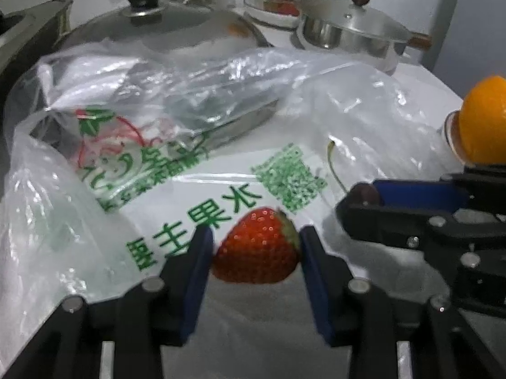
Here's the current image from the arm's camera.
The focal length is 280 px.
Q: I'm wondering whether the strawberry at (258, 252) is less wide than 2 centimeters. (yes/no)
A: no
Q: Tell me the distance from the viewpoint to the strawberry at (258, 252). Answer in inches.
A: approx. 4.0 inches
